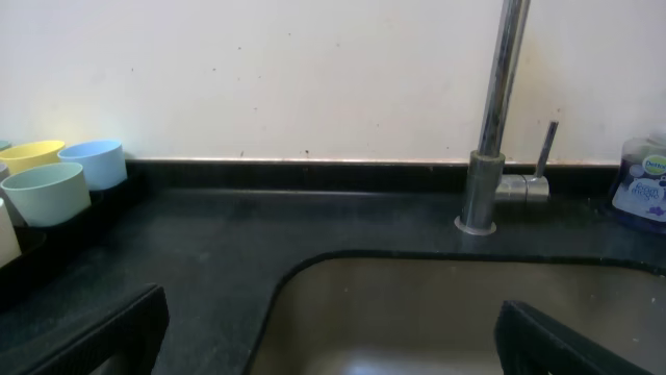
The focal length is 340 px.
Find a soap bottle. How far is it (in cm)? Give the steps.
Location: (637, 202)
Endpoints: (635, 139), (635, 226)
Size in the image = 226 − 139 = 87 px
True size ≈ 10.0 cm
Distance = focal length × true size ÷ size in the image = 340 × 10.0 ÷ 87 = 39.1 cm
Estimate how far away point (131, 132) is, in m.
0.515
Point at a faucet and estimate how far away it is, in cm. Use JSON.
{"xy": [491, 186], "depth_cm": 37.1}
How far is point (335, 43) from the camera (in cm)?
42.4
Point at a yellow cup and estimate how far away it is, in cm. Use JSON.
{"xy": [35, 154], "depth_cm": 49.2}
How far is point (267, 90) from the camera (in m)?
0.461
